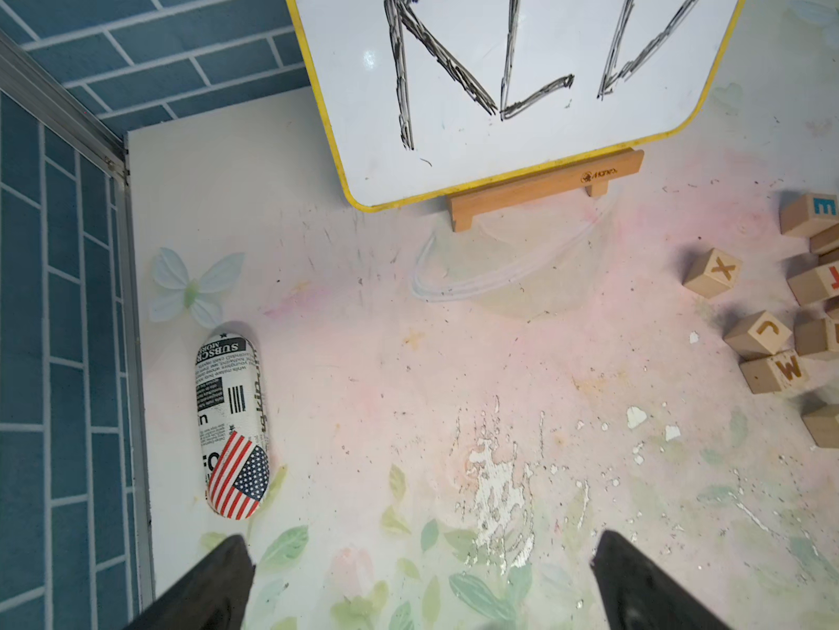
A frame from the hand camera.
Question: For someone standing across from the camera and looking straight back at it, is the small light-wood letter cube at 759,335 to the right or left of the American flag?
Answer: left

Question: If the small light-wood letter cube at 759,335 and the American flag swapped places, which way would the small light-wood letter cube at 759,335 have to move across the image, right or left?
Answer: left

Question: Using top-left origin pixel coordinates, which of the small light-wood letter cube at 759,335 or the American flag has the maximum vertical coordinate?
Answer: the American flag

Question: Turn the image a quarter turn anticlockwise: which of the American flag or the small light-wood letter cube at 759,335 is then nearer the right-hand edge?
Answer: the American flag

